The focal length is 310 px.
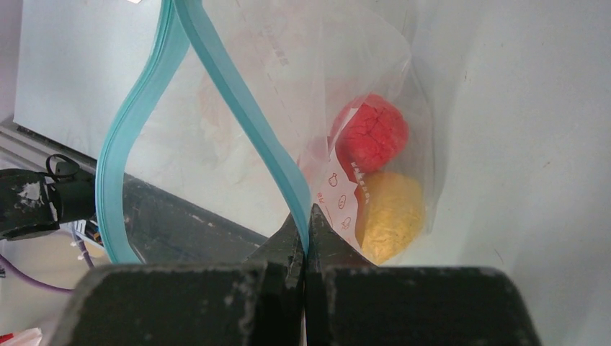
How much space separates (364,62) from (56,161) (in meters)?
0.54

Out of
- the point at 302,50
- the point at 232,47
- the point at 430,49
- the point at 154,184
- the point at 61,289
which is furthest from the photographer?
the point at 61,289

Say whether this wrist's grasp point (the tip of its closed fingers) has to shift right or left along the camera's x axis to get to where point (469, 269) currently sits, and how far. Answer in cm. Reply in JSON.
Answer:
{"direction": "right", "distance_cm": 1.9}

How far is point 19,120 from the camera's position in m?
0.58

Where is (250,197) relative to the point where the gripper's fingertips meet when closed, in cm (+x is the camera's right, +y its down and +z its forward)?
(-7.3, 1.2, 24.5)

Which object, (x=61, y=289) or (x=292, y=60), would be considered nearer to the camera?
(x=292, y=60)

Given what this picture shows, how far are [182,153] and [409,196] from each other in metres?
0.31

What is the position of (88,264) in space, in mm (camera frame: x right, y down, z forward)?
(-366, 150, 511)

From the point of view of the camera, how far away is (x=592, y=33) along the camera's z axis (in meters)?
0.25

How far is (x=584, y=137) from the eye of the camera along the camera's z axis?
25.7 centimetres

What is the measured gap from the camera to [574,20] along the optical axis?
0.25m

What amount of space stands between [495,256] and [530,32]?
203 millimetres

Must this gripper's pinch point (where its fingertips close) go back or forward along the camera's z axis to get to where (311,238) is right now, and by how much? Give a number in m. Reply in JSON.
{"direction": "back", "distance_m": 0.052}

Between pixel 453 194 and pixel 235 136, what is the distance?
0.858 ft

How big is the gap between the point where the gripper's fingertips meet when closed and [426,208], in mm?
203

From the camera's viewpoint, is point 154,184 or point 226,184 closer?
point 226,184

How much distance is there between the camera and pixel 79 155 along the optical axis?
1.718 ft

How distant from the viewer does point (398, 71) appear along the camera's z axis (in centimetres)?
31.1

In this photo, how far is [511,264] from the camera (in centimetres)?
28.6

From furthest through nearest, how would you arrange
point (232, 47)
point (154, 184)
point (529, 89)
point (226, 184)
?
point (154, 184) > point (226, 184) > point (232, 47) > point (529, 89)

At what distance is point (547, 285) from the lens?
277 millimetres

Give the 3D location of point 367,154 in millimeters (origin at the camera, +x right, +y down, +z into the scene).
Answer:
(52, -17, 271)

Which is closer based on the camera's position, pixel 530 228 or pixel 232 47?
pixel 530 228

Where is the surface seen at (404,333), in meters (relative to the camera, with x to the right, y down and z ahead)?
(0.010, 0.016, 0.030)

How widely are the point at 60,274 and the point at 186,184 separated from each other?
1.146 feet

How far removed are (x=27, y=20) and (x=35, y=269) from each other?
46.0 cm

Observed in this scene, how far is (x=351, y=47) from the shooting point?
1.073 feet
